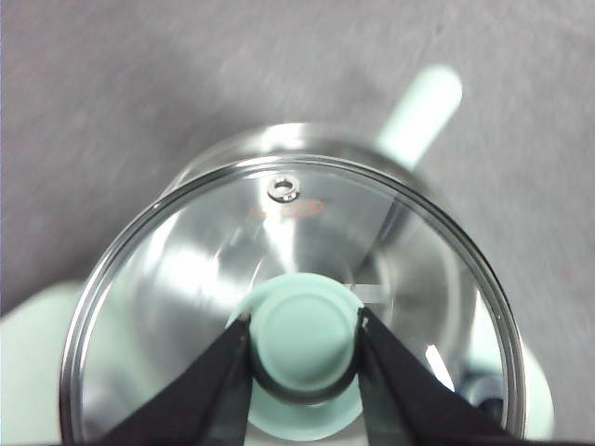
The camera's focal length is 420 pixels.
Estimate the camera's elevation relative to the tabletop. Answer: The camera is at 331 millimetres.
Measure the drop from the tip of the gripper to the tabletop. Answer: The tips are 205 millimetres up.
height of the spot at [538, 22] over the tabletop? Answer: It's 0 millimetres up.
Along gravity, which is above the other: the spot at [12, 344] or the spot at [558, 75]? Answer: The spot at [12, 344] is higher.
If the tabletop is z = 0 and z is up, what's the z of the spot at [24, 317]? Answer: It's 87 millimetres up.
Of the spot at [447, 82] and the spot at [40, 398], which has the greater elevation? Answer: The spot at [447, 82] is higher.
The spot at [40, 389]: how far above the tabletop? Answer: It's 87 millimetres up.
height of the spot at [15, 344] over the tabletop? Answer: Its height is 87 millimetres.
